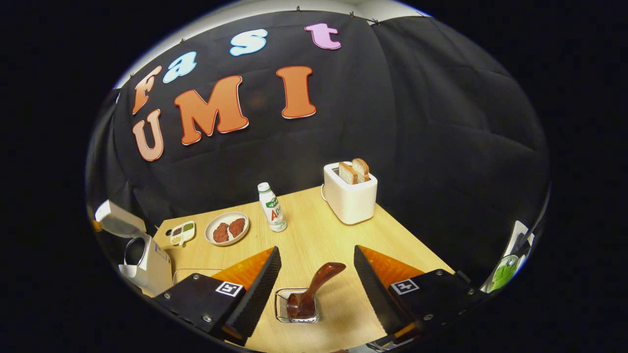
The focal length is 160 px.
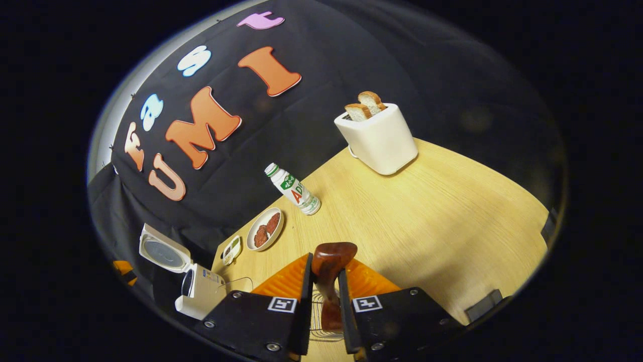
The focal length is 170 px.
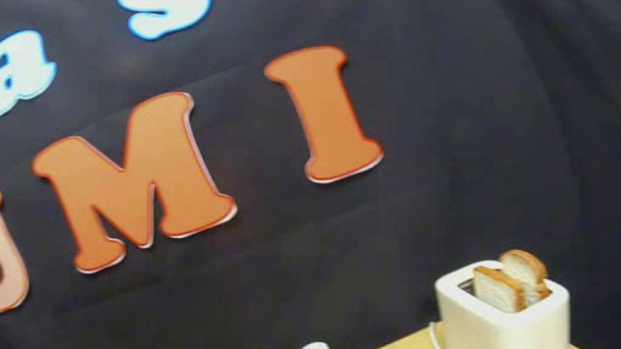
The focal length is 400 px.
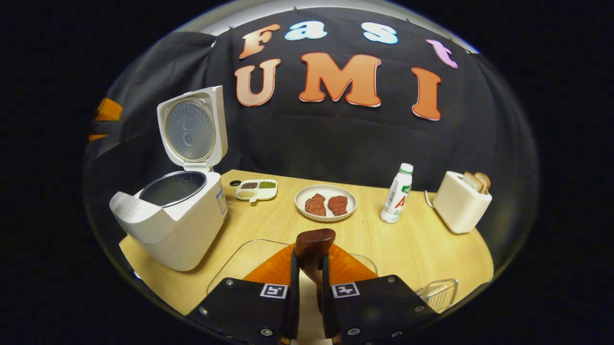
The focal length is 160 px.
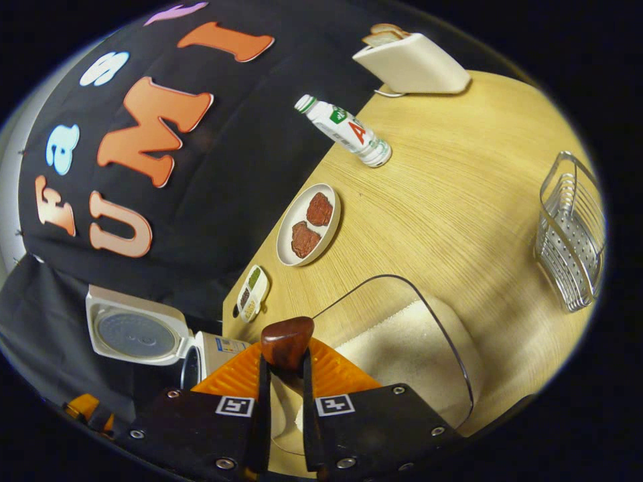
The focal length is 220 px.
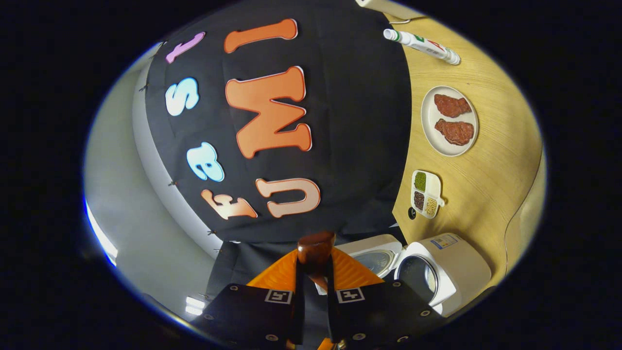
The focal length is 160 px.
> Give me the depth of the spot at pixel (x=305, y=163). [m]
0.635 m
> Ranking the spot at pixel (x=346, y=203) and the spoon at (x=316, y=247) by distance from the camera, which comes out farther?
the spot at pixel (x=346, y=203)
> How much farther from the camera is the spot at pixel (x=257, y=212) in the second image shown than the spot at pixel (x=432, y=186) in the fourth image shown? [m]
0.226 m
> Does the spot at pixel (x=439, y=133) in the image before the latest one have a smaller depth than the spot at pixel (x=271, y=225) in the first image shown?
yes
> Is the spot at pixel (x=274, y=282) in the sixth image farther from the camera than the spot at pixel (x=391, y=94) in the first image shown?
no
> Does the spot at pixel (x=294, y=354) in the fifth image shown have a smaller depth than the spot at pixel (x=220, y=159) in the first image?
yes
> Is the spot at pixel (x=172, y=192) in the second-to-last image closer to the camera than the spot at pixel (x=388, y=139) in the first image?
yes
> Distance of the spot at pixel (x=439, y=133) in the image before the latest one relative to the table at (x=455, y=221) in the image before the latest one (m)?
0.184 m
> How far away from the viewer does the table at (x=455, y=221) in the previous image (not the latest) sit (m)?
0.226 m
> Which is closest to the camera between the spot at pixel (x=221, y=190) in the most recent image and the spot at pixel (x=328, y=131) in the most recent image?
the spot at pixel (x=328, y=131) in the most recent image
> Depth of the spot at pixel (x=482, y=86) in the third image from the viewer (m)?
0.837 m
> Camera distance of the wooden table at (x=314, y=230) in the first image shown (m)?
0.496 m
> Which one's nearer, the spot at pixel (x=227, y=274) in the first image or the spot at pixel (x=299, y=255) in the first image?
the spot at pixel (x=227, y=274) in the first image
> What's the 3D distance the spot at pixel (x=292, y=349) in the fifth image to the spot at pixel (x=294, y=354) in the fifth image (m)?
0.006 m
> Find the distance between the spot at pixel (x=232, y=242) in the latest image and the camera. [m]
0.967 m
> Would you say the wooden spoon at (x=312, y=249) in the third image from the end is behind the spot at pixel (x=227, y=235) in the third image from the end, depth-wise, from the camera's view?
no
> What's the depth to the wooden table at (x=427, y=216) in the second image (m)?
0.234 m
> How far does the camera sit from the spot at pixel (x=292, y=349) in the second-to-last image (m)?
0.100 m
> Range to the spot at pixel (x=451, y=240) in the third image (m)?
0.818 m
